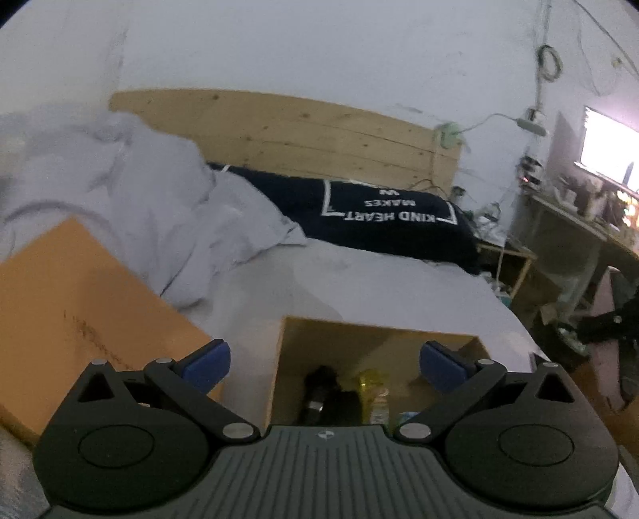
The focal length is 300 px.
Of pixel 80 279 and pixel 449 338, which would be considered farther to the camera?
pixel 449 338

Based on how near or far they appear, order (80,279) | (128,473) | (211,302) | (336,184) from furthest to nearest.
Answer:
(336,184) > (211,302) > (80,279) > (128,473)

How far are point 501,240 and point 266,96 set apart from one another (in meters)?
1.00

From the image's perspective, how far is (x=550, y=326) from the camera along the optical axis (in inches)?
41.74

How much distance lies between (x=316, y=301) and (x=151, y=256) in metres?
0.32

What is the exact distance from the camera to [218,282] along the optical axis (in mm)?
567

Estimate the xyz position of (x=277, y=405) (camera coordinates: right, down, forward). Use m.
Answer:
(-0.066, 0.170, 0.360)

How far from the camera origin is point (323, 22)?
808 millimetres

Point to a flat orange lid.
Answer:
[72, 311]

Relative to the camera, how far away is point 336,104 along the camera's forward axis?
0.95 metres

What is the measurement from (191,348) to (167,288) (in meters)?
0.17

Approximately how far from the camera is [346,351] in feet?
1.27

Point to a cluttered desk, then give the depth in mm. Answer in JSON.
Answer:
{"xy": [578, 223], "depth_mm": 939}

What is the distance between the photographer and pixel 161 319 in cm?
31.5

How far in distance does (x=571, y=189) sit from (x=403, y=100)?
93.4 cm

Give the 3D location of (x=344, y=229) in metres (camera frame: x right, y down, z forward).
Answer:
(0.047, -0.129, 0.851)

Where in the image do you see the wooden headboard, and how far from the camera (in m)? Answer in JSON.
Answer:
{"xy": [300, 132], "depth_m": 0.982}

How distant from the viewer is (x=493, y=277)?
1.26 m

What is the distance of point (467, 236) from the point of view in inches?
33.56

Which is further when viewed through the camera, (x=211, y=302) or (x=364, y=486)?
(x=211, y=302)
